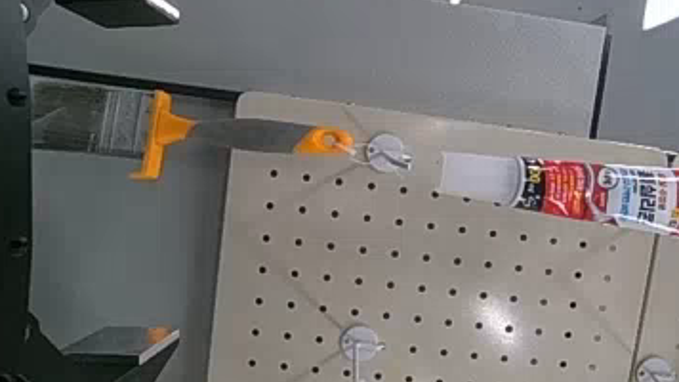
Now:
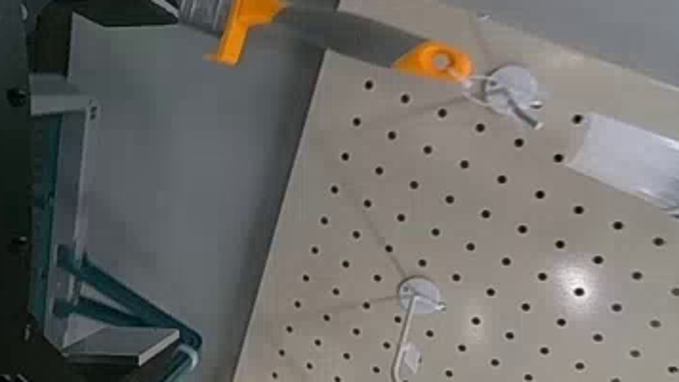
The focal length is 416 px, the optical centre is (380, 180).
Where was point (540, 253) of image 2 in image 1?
[445, 273]
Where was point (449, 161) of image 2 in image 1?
[354, 218]
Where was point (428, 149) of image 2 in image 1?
[335, 214]
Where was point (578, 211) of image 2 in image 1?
[462, 230]
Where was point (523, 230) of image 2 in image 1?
[427, 258]
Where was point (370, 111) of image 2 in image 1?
[280, 194]
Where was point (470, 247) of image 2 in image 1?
[390, 285]
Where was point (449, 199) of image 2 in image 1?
[362, 250]
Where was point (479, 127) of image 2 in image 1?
[370, 185]
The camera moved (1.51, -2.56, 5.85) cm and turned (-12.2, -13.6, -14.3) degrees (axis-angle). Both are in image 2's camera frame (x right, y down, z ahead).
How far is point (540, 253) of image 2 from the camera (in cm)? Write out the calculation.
In image 1: (445, 273)
Lens distortion: small
With the camera's turn undone = (445, 273) rotated by (12.2, 13.6, 14.3) degrees = (532, 212)
Disparity in y = 212 − 253 = -41 px
Pixels from centre = 212 − 180 = 32 px
Depth = (focal length × move down − pixels from centre × move ahead) ÷ disparity = (416 × (-2.56) − 32 × 5.85) ÷ (-41) = (-1064.96 − 187.2) ÷ (-41) = -1252.16 ÷ (-41) = 30.5 cm
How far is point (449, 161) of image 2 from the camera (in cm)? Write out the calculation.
In image 1: (354, 218)
Lens distortion: small
With the camera's turn undone = (354, 218) rotated by (12.2, 13.6, 14.3) degrees = (455, 134)
Disparity in y = 134 − 161 = -27 px
Pixels from centre = 134 − 180 = -46 px
Depth = (focal length × move down − pixels from centre × move ahead) ÷ disparity = (416 × (-2.56) − (-46) × 5.85) ÷ (-27) = (-1064.96 − (-269.1)) ÷ (-27) = -795.86 ÷ (-27) = 29.5 cm
